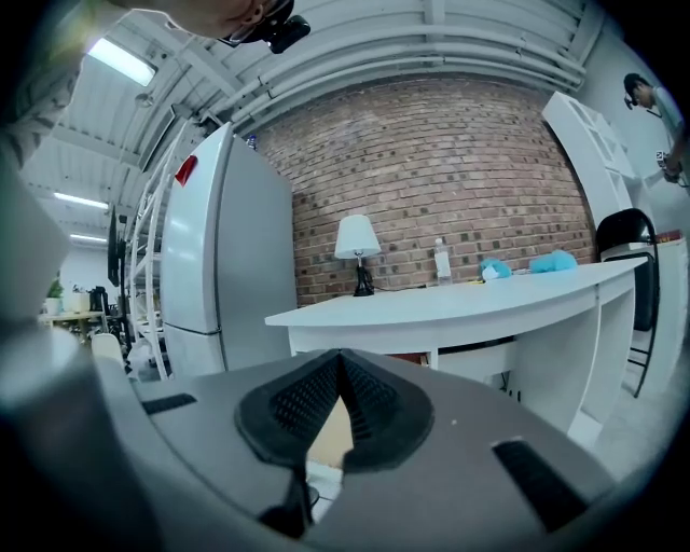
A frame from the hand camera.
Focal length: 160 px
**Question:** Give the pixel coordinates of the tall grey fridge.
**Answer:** (x=221, y=260)

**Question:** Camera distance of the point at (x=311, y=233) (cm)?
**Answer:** 96.1 cm

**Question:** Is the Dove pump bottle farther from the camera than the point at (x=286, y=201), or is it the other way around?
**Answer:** I don't see any Dove pump bottle in this image.

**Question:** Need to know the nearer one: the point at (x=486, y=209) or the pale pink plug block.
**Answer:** I can't find the pale pink plug block in this picture.

